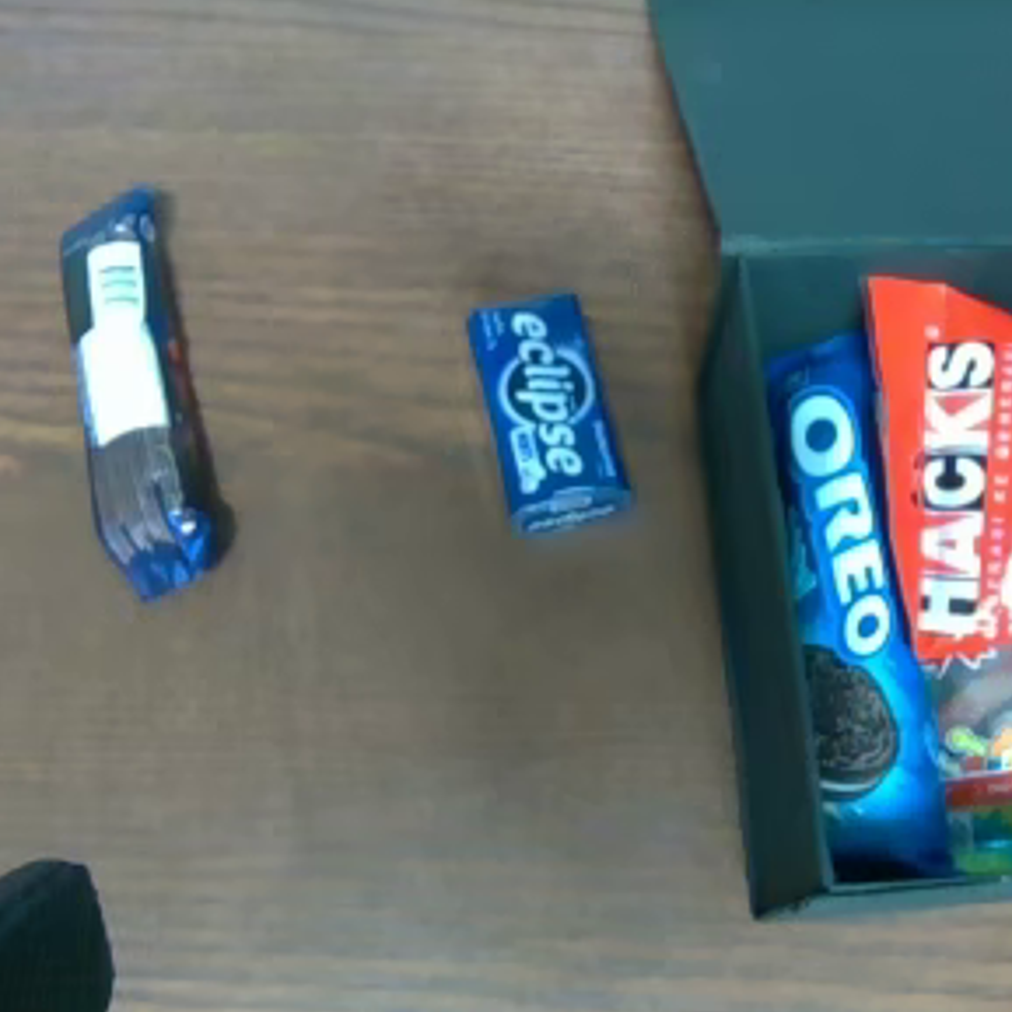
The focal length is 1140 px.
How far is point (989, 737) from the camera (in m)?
0.338
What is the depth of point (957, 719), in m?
0.342
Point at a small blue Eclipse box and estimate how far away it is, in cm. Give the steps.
Pixel: (551, 414)
Edges: (523, 302), (575, 524)
Size in the image = √((575 − 523)² + (524 − 302)²) = 228 px
Actual size ≈ 7.9 cm
Distance = focal length × actual size / size in the image = 1140 × 7.9 / 228 = 39.5 cm
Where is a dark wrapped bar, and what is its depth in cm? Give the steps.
Pixel: (138, 439)
Edges: (80, 408), (189, 384)
Size in the image = √((189 − 80)² + (408 − 384)²) = 112 px
Actual size ≈ 3.4 cm
Distance = focal length × actual size / size in the image = 1140 × 3.4 / 112 = 34.6 cm
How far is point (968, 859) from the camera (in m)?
0.324
